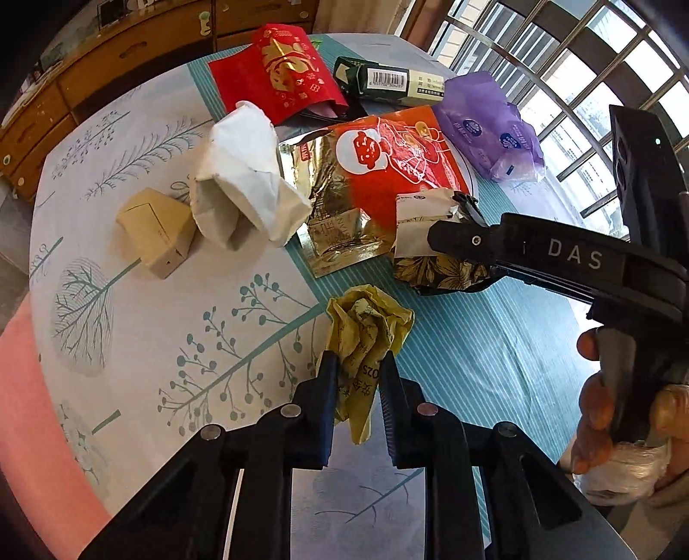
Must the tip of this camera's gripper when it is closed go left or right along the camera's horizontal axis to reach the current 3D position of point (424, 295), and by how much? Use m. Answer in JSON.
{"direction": "right", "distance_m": 0.047}

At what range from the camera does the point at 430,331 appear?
17.3 centimetres

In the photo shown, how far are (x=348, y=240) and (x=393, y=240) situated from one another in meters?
0.033

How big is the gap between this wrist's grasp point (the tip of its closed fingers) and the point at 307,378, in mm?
35

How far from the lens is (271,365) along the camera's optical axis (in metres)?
0.144

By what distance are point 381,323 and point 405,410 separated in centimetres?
4.8

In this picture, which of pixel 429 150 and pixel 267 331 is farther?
pixel 429 150

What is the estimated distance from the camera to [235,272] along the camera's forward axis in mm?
153

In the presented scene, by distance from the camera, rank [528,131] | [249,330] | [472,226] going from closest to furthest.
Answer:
[472,226], [249,330], [528,131]

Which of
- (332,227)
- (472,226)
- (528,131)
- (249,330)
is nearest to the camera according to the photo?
(472,226)

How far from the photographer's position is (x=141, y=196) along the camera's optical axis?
0.404ft

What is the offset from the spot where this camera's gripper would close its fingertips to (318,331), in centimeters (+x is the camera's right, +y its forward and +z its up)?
(-2.2, 2.5, 1.4)

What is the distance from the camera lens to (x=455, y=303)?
0.184 meters

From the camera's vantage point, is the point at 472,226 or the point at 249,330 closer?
the point at 472,226

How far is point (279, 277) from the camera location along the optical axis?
0.159 m

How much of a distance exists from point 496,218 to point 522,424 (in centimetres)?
19.0

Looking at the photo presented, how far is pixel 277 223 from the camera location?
0.130m

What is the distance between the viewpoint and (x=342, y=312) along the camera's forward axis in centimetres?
12.4

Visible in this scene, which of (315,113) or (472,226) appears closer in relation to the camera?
(472,226)

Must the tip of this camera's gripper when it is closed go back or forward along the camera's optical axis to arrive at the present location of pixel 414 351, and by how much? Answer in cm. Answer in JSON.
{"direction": "forward", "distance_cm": 3.6}

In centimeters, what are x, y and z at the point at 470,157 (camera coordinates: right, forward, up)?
(11.9, 23.1, 14.5)

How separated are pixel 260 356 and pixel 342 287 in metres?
0.066

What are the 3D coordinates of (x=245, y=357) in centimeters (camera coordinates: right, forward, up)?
(-6.4, 14.1, -3.6)

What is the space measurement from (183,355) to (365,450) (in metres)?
0.124

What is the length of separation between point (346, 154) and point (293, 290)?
0.310 ft

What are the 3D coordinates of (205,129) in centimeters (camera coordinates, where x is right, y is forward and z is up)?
(-13.6, 17.5, 15.0)

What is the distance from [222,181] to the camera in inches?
3.58
